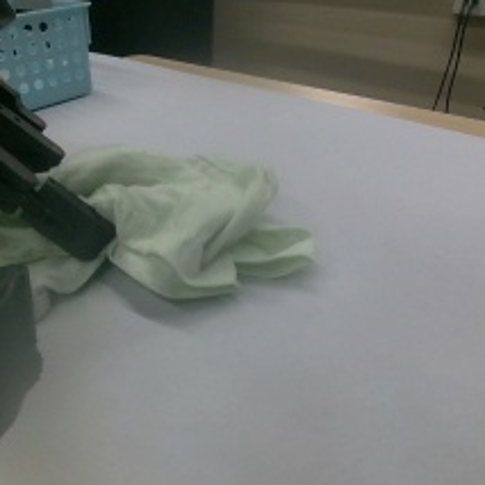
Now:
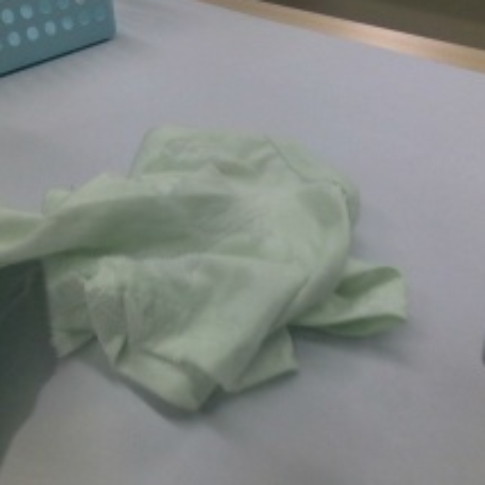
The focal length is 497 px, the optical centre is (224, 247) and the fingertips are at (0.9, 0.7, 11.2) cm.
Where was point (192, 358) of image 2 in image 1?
[155, 250]
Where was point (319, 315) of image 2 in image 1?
[251, 256]
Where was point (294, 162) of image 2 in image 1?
[221, 165]
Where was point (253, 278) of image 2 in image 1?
[200, 199]
